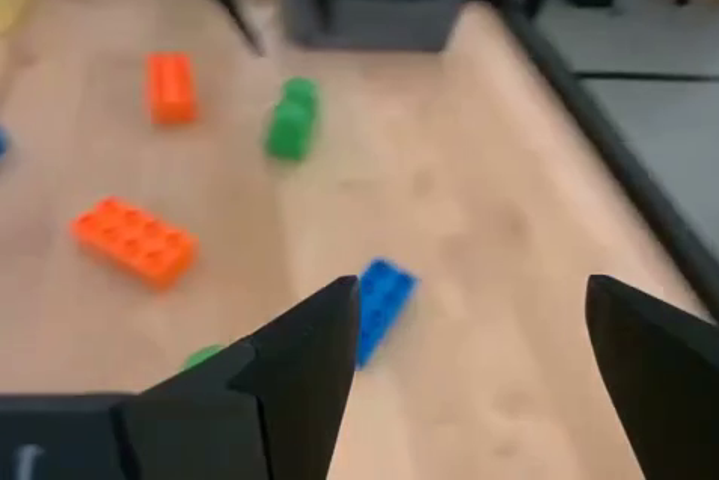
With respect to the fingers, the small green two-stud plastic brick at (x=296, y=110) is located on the left.
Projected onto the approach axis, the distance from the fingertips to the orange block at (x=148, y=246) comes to 6 inches.
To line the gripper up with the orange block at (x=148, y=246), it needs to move 7 inches left.
